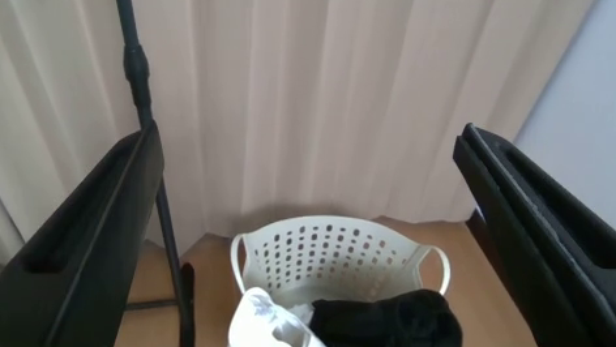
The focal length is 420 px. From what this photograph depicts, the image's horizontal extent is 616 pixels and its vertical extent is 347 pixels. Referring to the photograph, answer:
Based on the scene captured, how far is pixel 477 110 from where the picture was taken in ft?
3.882

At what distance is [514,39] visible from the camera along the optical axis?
1.036 meters

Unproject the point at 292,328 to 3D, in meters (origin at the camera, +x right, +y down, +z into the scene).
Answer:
(-0.032, 0.308, 0.857)

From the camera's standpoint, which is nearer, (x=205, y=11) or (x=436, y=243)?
(x=205, y=11)

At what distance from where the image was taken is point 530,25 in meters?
1.017

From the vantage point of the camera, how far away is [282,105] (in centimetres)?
103.6

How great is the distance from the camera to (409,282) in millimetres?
1048

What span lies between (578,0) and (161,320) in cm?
131.1

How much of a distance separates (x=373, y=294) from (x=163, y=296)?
0.598m

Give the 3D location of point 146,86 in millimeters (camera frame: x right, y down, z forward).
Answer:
(-238, -128, 607)

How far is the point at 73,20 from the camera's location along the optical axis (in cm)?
78.7

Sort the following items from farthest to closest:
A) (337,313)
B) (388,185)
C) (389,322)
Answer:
(388,185)
(337,313)
(389,322)

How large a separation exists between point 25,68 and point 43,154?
240 mm

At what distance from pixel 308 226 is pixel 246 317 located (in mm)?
340

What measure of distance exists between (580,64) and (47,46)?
3.934 ft

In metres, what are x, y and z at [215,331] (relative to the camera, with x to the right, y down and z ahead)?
(-0.253, 0.433, 1.158)

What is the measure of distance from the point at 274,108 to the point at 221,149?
0.584 ft

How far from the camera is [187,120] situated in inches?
39.26

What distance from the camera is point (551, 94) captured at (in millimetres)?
1160

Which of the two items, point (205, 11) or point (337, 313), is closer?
point (205, 11)

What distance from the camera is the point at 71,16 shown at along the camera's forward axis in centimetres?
77.9

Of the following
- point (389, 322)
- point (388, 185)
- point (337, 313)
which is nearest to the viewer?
point (389, 322)
